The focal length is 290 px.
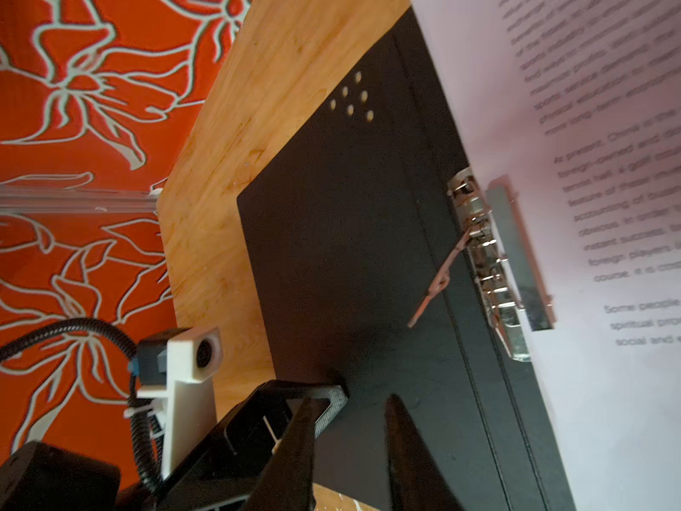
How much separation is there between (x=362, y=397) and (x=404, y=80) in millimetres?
222

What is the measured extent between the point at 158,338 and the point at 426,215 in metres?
0.197

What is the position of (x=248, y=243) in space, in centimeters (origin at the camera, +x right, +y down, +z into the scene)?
(-11.3, -1.4, 35.7)

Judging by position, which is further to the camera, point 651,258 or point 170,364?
point 170,364

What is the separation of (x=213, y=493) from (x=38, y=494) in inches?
4.50

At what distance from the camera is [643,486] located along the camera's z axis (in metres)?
0.116

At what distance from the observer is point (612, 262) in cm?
11.5

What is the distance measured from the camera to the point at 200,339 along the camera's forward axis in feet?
0.676

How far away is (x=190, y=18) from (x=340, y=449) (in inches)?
18.31

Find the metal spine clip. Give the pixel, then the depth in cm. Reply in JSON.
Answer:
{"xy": [487, 261], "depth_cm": 15.2}

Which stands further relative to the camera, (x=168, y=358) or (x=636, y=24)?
(x=168, y=358)

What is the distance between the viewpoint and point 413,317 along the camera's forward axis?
19.3 centimetres

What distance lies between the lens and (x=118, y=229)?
653mm

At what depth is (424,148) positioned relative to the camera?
0.174 m

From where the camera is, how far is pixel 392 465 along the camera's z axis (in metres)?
0.076

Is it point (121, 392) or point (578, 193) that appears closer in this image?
point (578, 193)

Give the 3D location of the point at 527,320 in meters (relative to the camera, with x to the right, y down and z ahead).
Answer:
(0.094, 0.030, 0.140)

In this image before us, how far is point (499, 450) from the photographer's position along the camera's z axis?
0.525ft
